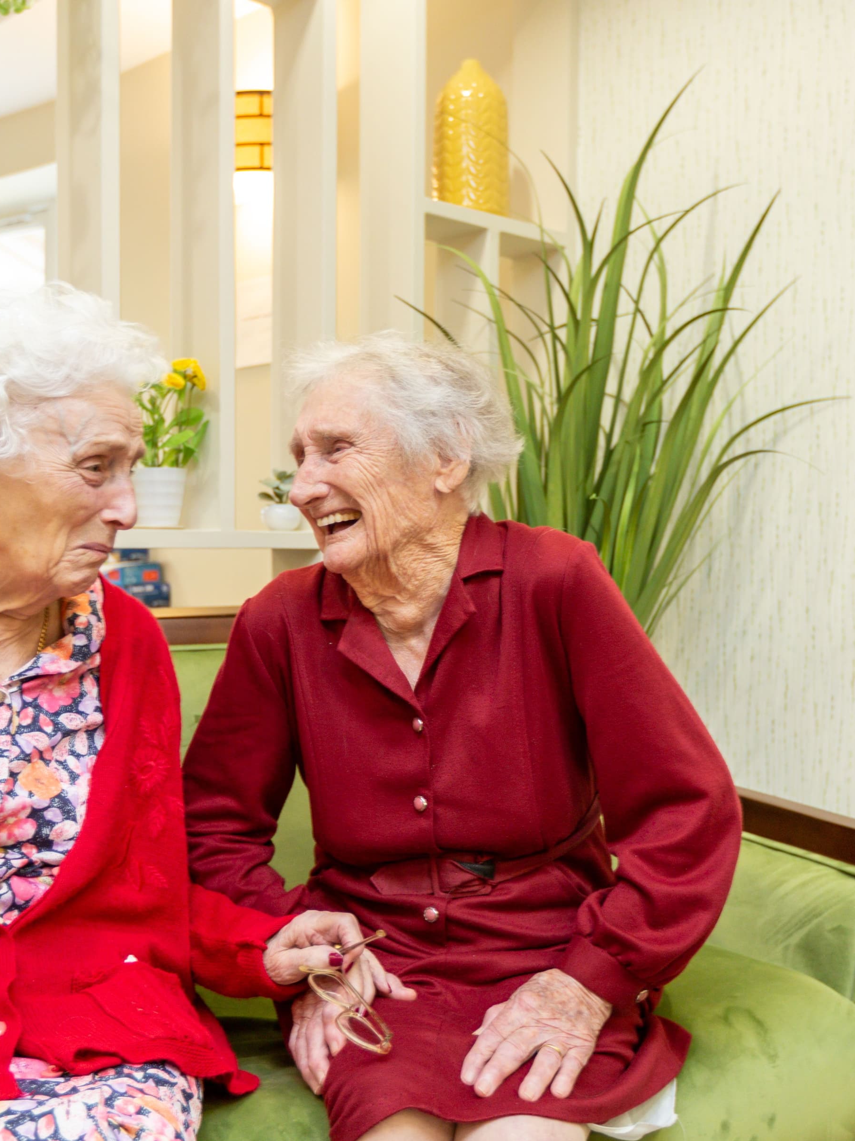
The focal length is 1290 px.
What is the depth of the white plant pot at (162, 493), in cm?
224.4
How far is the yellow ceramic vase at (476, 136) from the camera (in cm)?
270.7
